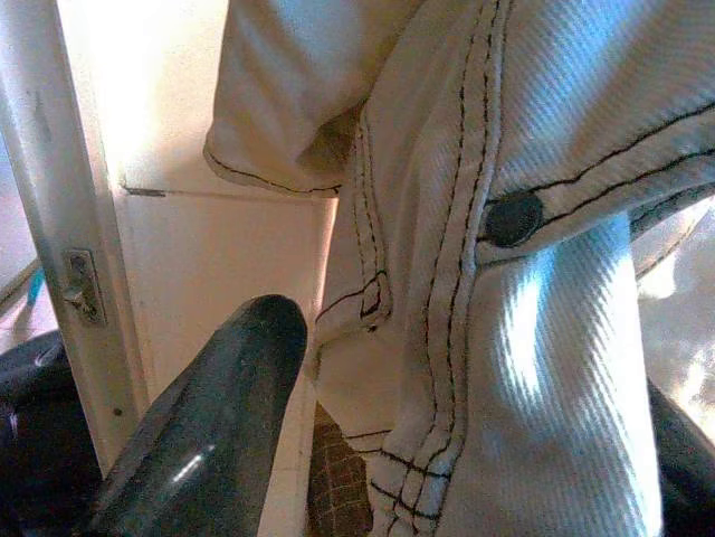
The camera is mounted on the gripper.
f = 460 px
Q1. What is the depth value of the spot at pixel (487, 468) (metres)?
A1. 0.064 m.

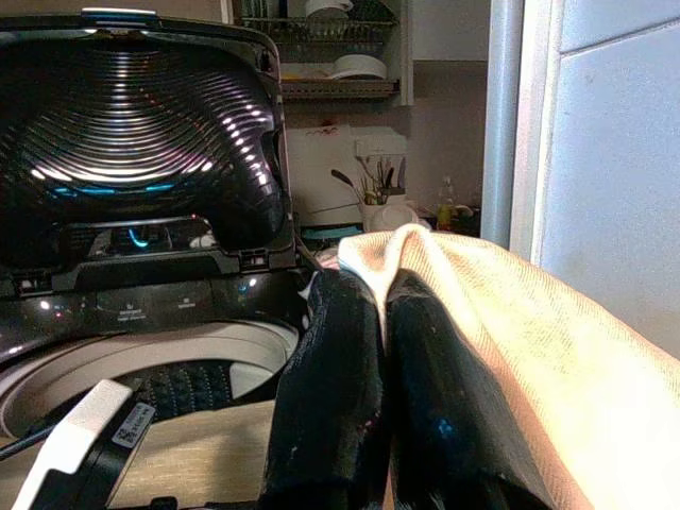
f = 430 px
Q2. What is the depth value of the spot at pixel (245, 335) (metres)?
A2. 0.710 m.

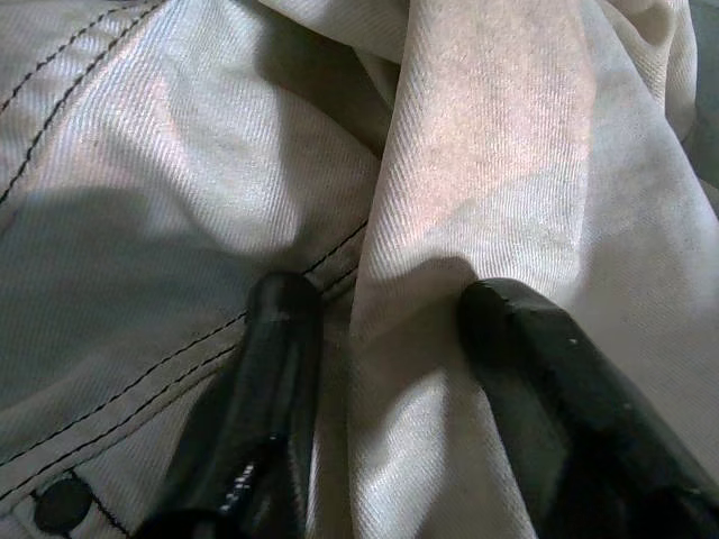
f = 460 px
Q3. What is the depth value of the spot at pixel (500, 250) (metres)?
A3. 0.104 m.

